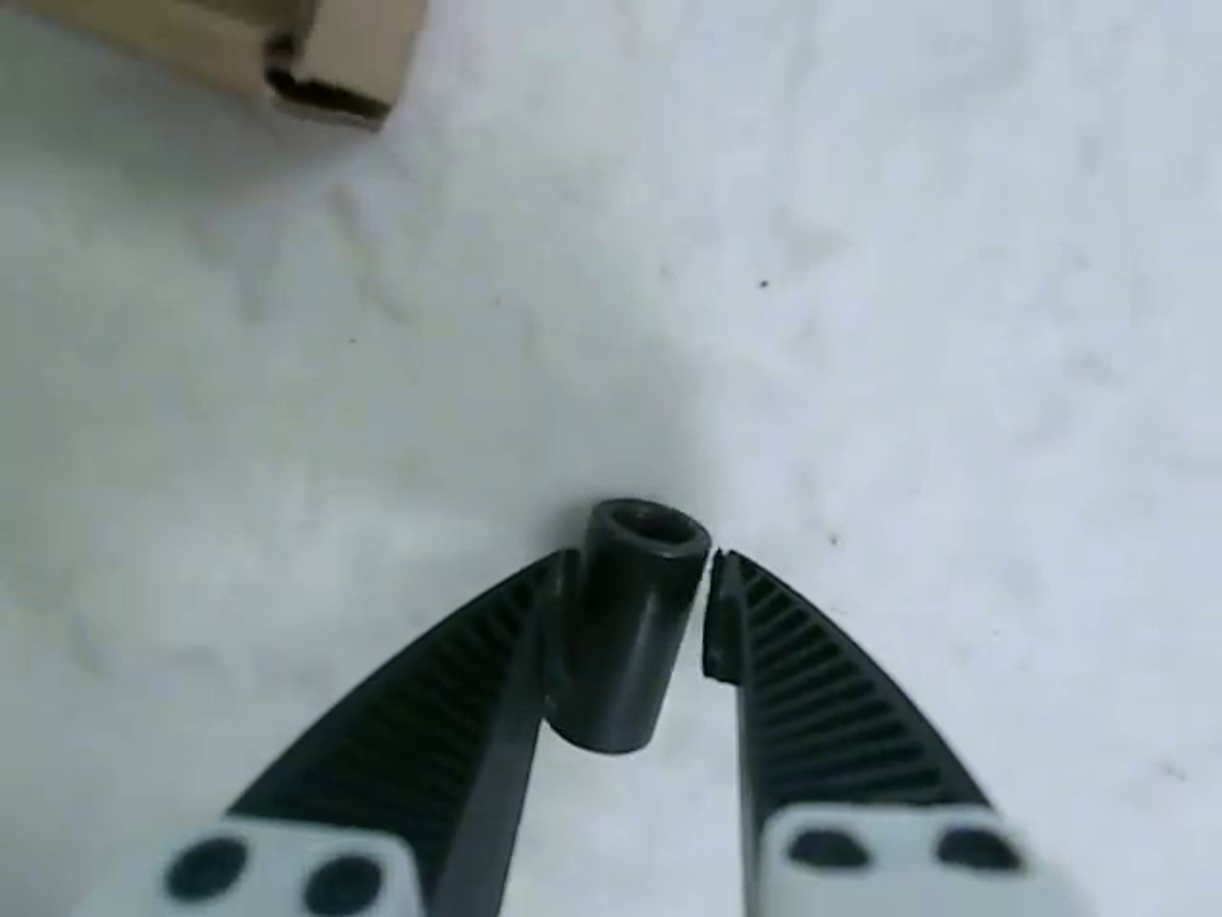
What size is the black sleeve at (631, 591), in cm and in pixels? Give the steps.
Actual span ≈ 3.7 cm
Opposite edges: (579, 745), (661, 504)
Span in pixels = √((661 − 579)² + (745 − 504)²) = 255 px
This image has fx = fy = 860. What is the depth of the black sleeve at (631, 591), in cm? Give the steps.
Depth = focal length × actual span / span in pixels = 860 × 3.7 / 255 = 12.5 cm
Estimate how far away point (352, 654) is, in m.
0.14
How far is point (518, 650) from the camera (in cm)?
10.6
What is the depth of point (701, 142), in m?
0.12
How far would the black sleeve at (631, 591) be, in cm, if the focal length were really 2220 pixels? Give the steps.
Depth = focal length × actual span / span in pixels = 2220 × 3.7 / 255 = 32.2 cm
